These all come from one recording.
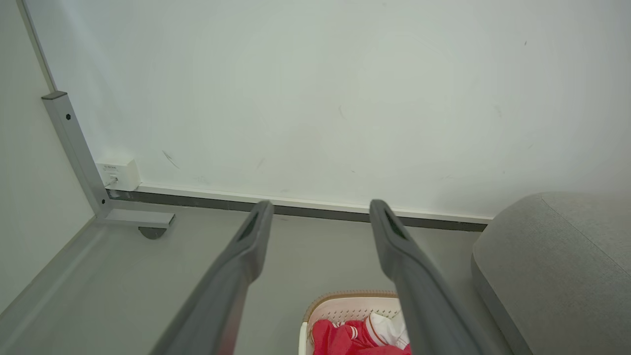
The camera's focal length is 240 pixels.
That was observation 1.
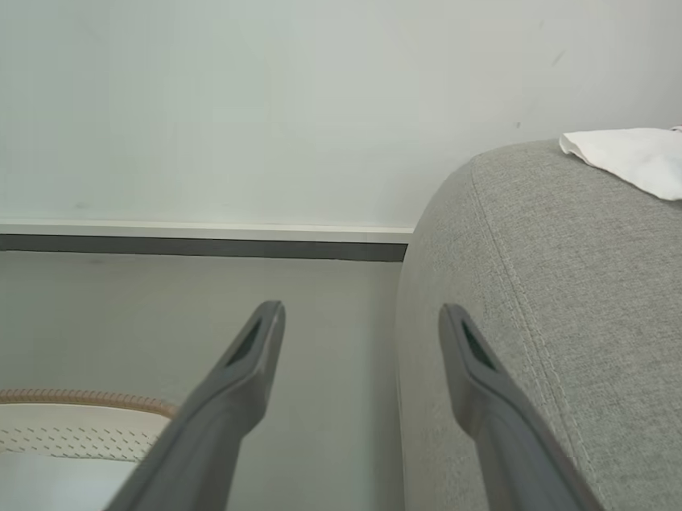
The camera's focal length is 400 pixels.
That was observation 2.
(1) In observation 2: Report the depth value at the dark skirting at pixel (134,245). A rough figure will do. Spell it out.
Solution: Seventy-three centimetres
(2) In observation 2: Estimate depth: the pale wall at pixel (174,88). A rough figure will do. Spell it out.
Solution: Fifty-five centimetres
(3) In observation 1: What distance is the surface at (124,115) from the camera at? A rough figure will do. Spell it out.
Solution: Sixty-three centimetres
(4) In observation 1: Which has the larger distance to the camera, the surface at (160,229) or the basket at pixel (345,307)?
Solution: The surface at (160,229)
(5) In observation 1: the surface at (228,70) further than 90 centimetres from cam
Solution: No
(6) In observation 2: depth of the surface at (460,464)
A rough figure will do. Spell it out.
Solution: Eighteen centimetres
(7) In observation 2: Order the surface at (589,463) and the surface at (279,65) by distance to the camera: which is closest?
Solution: The surface at (589,463)
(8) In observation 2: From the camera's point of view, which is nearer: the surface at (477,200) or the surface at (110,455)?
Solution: The surface at (477,200)
